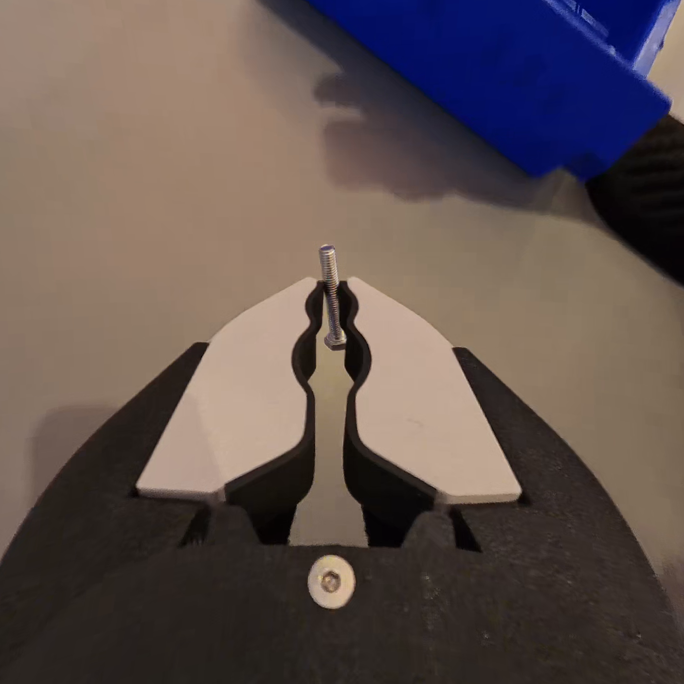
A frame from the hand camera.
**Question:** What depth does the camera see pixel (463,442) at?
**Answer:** 7.5 cm

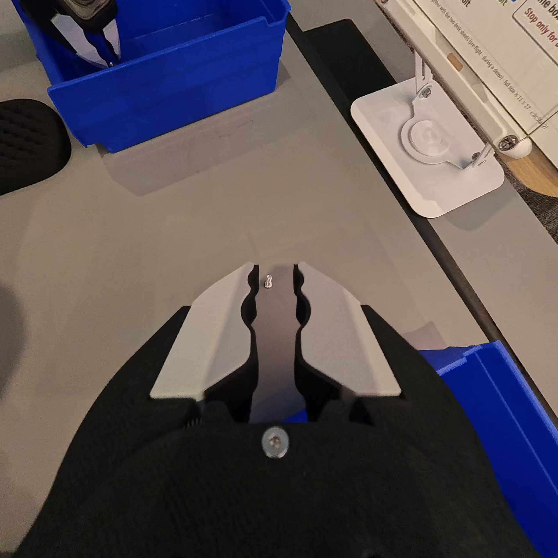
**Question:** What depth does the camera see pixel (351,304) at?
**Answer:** 9.6 cm

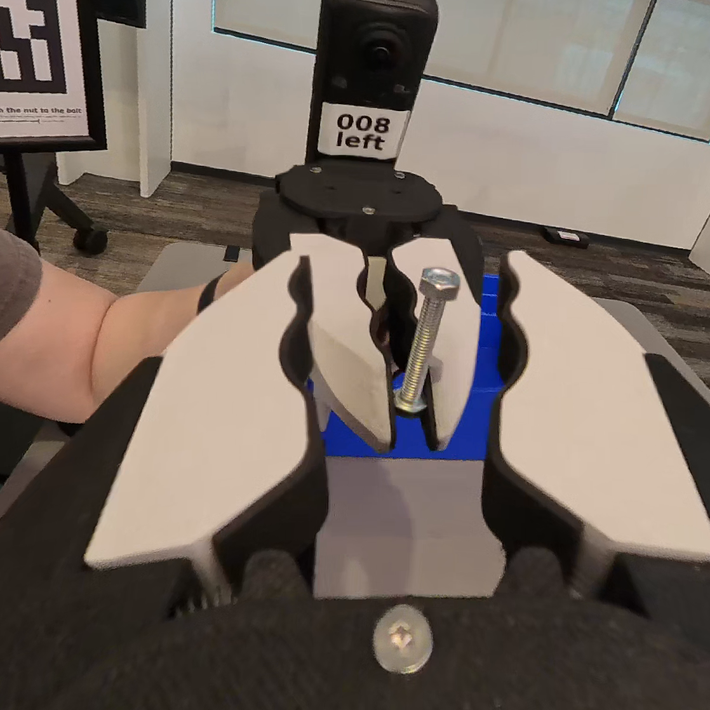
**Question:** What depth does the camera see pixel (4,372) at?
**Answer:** 38.6 cm

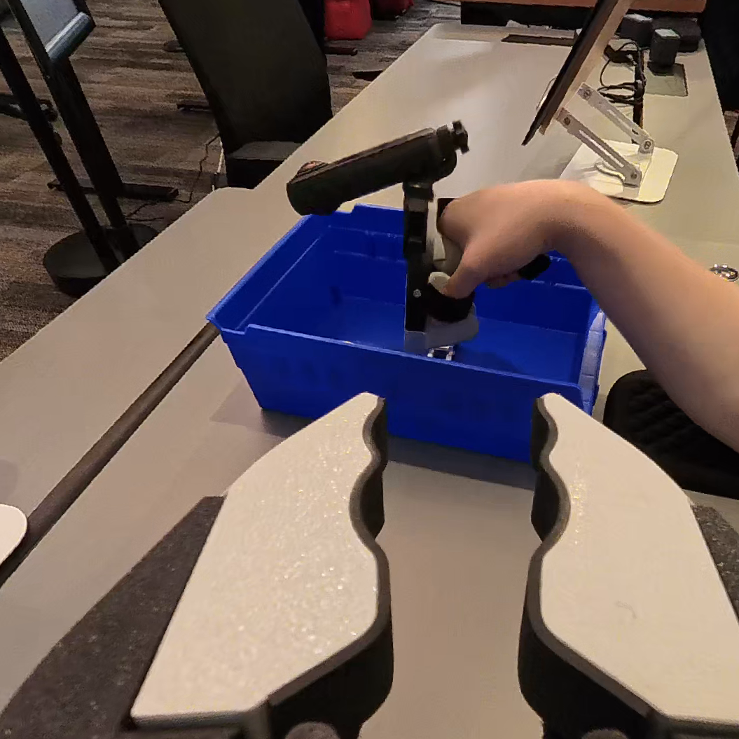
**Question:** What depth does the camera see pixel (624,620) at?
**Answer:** 6.6 cm

